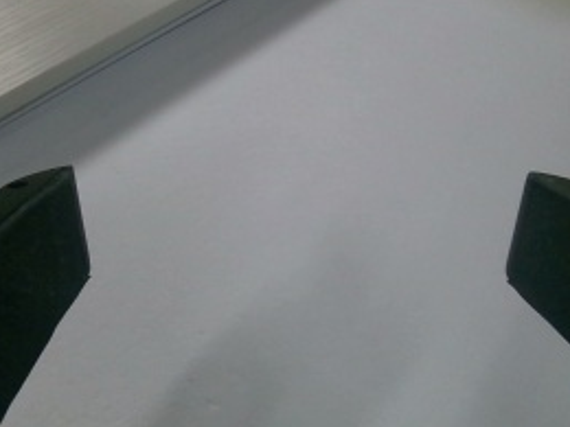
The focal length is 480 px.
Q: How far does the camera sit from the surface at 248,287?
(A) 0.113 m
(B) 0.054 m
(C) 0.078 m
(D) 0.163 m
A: D
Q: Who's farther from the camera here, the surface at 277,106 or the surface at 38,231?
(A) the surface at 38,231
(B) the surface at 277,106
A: B
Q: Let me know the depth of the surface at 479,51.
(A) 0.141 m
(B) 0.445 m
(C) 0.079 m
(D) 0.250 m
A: D
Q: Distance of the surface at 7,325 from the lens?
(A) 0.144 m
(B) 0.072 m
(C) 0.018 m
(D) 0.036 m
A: B
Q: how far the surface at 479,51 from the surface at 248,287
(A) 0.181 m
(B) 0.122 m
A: A
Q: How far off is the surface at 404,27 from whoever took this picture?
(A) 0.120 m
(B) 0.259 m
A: B
